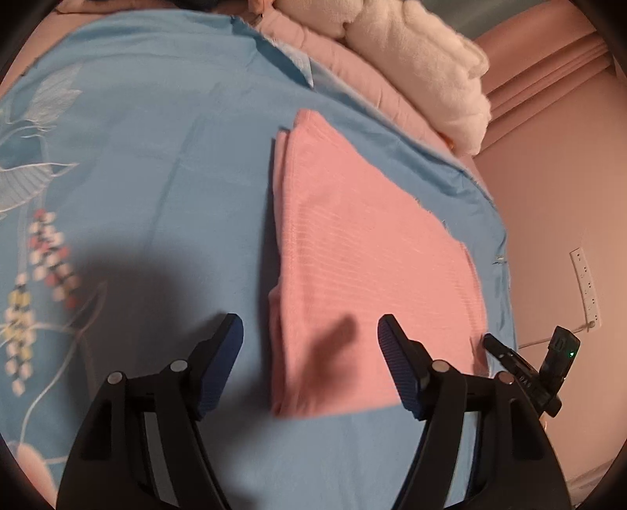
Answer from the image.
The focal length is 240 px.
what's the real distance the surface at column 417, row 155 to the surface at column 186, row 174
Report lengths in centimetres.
Approx. 37.1 cm.
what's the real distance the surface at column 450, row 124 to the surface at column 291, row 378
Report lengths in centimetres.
Approx. 54.7 cm.
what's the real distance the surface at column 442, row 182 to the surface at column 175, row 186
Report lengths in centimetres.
Approx. 46.9 cm.
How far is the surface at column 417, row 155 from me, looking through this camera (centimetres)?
Approx. 36.6 cm.
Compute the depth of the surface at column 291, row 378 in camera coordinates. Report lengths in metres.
Approx. 0.116 m.
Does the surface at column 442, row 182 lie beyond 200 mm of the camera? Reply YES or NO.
YES.
